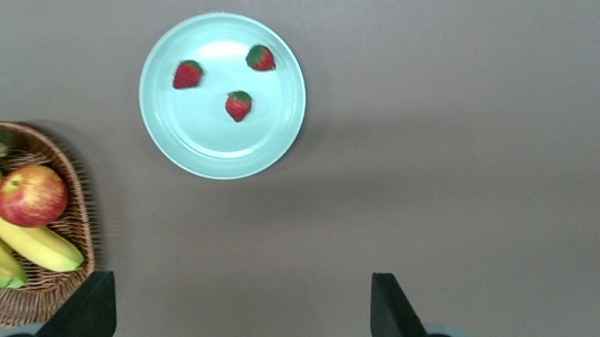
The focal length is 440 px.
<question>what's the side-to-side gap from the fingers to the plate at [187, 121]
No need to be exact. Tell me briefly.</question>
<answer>95mm left, approximately.</answer>
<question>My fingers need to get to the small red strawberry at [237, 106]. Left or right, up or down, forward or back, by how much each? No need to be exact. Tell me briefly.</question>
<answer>30mm left, 45mm up and 348mm forward in the hand's frame.</answer>
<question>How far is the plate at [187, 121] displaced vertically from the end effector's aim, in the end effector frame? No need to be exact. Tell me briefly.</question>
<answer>Shift 25mm up to line up.</answer>
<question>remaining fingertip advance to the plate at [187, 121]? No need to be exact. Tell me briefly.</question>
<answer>Approx. 374mm.</answer>
